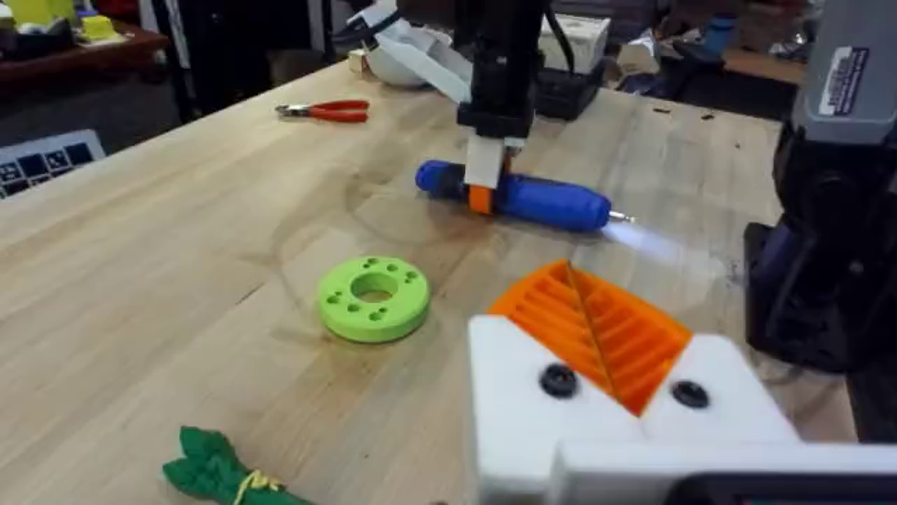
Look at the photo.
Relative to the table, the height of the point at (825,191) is 4.8 inches.
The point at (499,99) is 5.2 inches above the table.
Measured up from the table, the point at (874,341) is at 1.0 inches.
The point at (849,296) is 1.3 inches above the table.
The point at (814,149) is 5.8 inches above the table.
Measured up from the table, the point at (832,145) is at 6.0 inches.
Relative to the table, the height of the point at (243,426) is 0.0 inches.
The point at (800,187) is 4.6 inches above the table.
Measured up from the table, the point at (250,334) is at 0.0 inches.
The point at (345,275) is 0.8 inches above the table.
